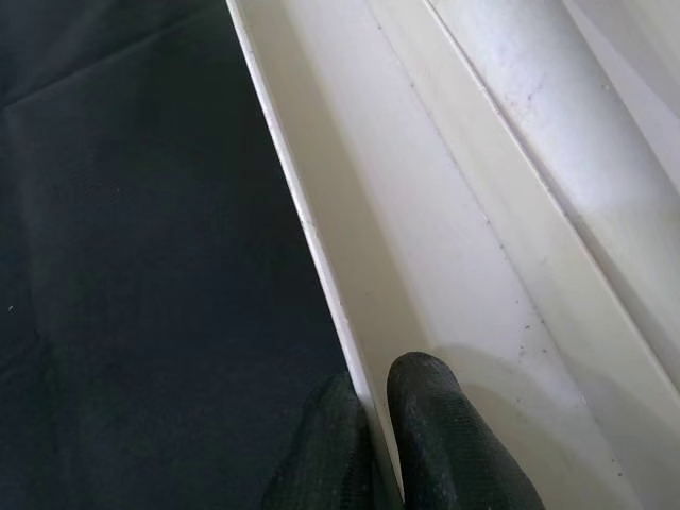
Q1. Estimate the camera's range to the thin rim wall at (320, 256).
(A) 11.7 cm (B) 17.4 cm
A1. (A)

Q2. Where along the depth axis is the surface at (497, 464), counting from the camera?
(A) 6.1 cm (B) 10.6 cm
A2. (A)

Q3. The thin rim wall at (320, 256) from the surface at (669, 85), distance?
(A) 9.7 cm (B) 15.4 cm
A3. (A)

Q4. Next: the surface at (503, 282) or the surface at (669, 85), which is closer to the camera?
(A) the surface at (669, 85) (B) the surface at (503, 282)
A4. (A)

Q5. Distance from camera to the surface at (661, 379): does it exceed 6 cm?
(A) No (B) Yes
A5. (B)

